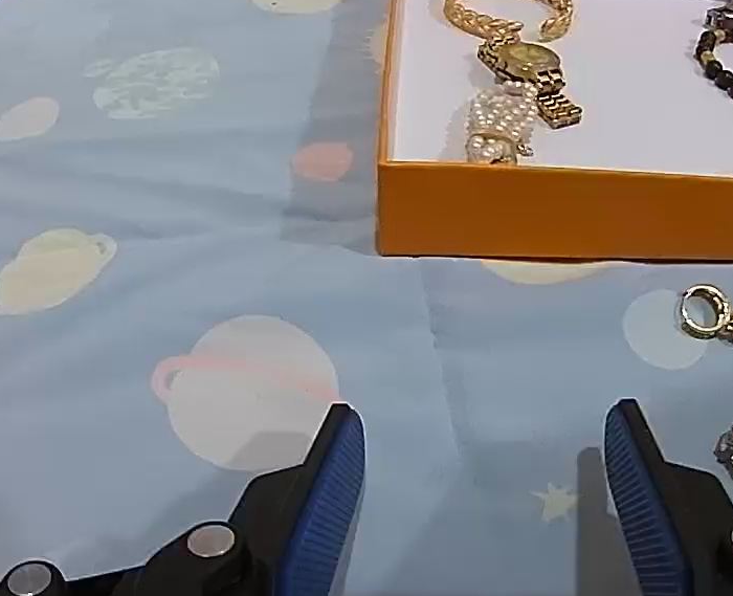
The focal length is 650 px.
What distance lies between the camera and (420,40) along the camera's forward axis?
248 millimetres

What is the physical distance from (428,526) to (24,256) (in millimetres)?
143

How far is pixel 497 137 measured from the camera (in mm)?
186

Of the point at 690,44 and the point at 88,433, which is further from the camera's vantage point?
the point at 690,44

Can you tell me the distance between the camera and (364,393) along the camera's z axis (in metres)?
0.15

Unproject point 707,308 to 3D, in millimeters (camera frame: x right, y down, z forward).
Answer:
(93, 4, 159)

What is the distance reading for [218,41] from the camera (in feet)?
0.83

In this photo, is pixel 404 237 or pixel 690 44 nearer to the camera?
pixel 404 237

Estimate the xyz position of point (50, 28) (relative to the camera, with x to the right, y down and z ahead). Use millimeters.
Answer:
(-164, -128, 275)

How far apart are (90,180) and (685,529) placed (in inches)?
7.77

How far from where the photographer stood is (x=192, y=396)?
0.15 m

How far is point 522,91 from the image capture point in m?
0.21

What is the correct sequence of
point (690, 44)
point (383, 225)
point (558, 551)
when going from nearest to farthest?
point (558, 551), point (383, 225), point (690, 44)

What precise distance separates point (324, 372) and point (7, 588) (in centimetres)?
9.4

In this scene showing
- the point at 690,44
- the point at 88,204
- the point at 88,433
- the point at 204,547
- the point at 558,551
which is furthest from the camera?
the point at 690,44

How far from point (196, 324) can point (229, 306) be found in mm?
10

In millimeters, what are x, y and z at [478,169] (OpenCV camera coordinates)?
(26, -30, 148)

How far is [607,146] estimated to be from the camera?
204 mm

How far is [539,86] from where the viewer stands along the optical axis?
0.694 feet

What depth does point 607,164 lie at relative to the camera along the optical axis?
198 mm

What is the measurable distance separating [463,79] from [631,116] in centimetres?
6.5

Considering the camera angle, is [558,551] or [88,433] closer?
[558,551]

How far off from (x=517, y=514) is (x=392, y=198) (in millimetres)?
80
